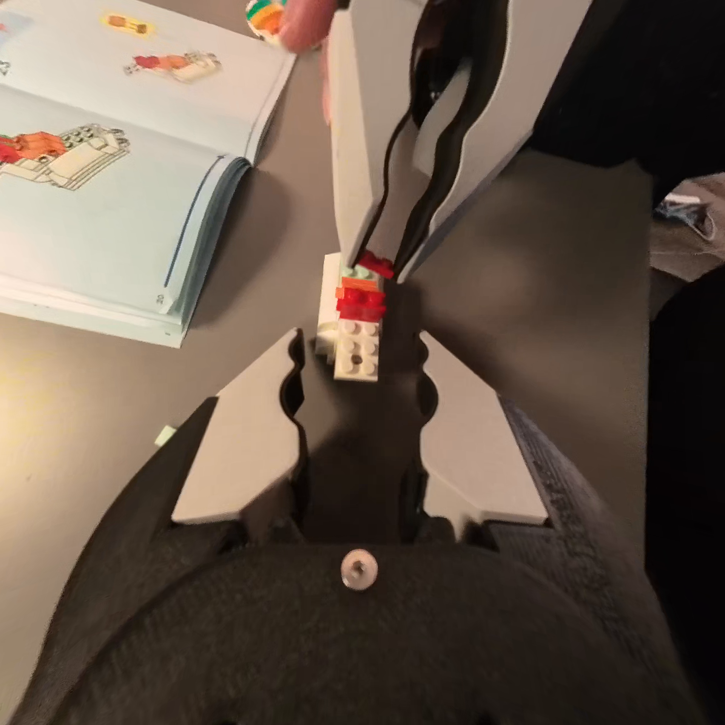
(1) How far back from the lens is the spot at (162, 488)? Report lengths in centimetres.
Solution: Roughly 6.7 centimetres
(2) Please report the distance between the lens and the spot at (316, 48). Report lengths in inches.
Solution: Roughly 9.4 inches
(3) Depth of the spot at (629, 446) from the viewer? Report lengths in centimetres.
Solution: Roughly 17.2 centimetres
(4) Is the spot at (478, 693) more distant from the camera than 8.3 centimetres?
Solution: No
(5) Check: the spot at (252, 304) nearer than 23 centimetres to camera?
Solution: Yes
